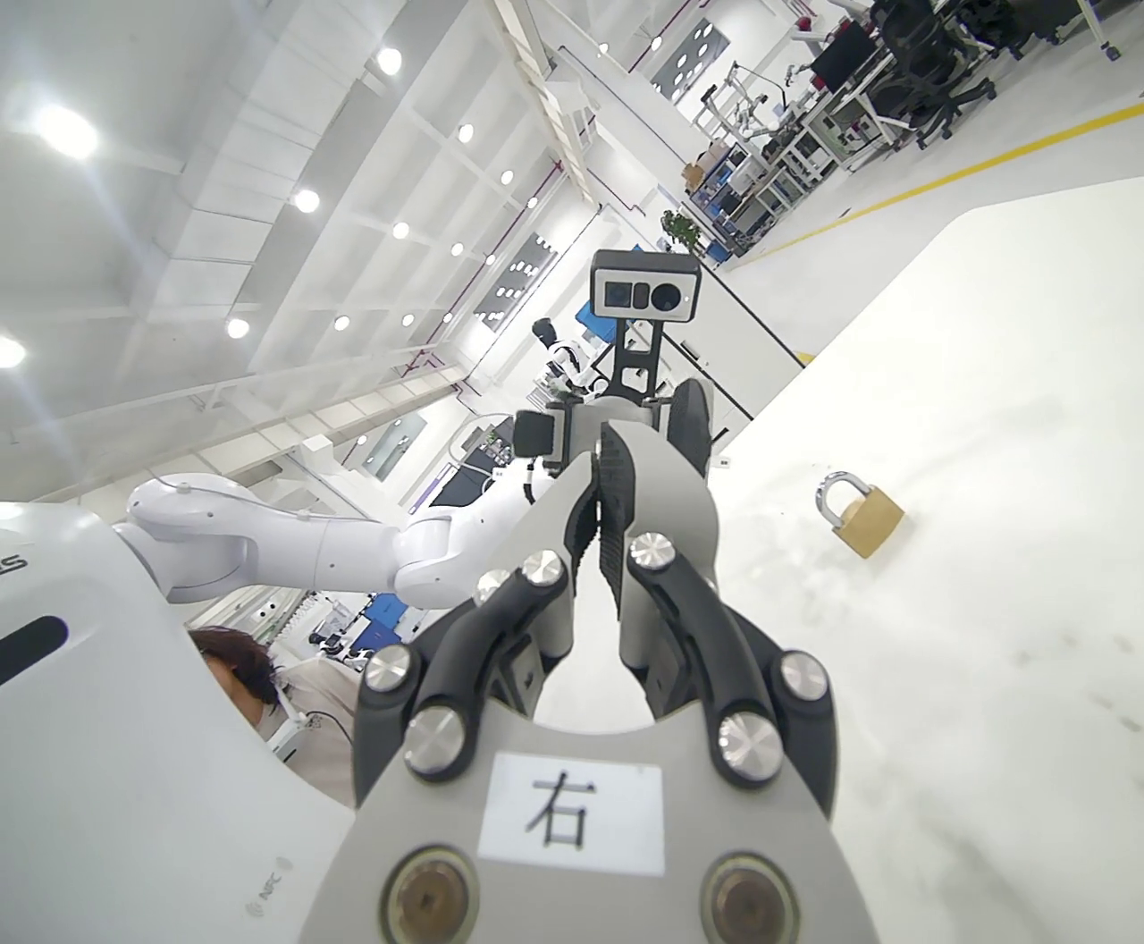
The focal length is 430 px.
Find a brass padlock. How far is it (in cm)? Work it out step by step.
Pixel: (871, 516)
Edges: (834, 532), (874, 487)
Apparent size = √((874 - 834)² + (532 - 487)²) = 60 px
Actual size ≈ 4.1 cm
Distance from the camera = focal length × actual size / apparent size = 430 × 4.1 / 60 = 29.4 cm
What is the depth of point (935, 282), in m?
0.46
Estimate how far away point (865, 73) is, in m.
3.27
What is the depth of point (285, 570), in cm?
45.9
